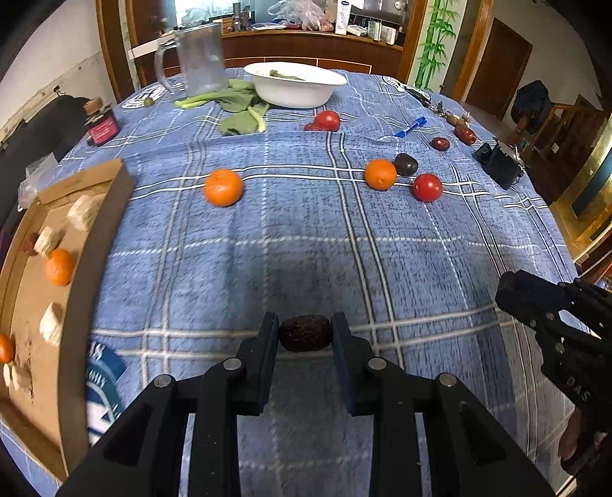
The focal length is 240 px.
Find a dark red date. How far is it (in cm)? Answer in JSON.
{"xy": [305, 333], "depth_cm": 11.2}
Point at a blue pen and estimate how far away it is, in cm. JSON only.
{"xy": [411, 127], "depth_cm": 29.3}
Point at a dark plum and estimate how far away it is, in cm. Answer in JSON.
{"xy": [406, 163], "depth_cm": 21.7}
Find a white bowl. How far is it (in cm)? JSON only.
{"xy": [295, 82], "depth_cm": 23.4}
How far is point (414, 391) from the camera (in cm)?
6.3
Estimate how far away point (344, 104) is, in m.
0.313
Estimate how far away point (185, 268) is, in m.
0.157
